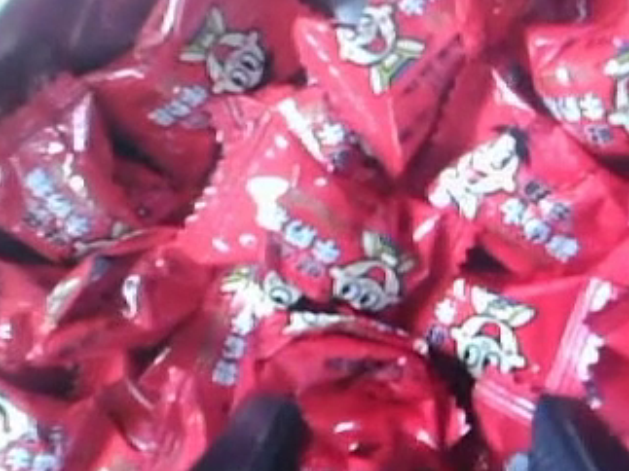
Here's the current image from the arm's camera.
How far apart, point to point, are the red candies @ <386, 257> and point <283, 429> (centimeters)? 4.6 centimeters
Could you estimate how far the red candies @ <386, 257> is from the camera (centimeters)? 14.6 centimeters
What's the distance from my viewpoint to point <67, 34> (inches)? 6.5 inches
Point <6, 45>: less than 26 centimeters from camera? Yes
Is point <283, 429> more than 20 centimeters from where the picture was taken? No
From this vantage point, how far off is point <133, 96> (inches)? 6.6 inches
